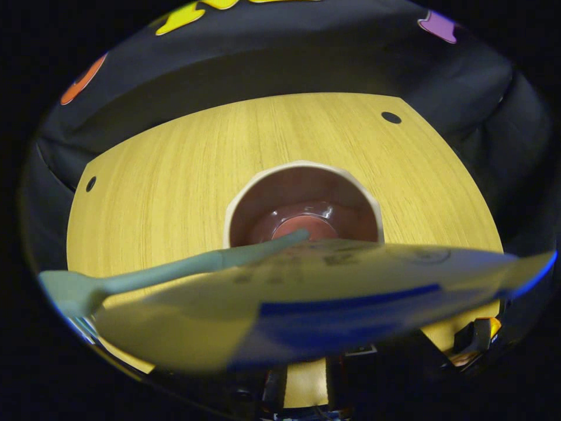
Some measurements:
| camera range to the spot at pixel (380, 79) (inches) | 12 |
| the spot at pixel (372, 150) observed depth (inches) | 11 |
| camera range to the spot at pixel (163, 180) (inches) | 11 |
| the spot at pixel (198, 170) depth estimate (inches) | 11 |
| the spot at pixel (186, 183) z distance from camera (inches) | 10 |
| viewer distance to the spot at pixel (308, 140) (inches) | 11 |
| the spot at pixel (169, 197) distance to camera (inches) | 10 |
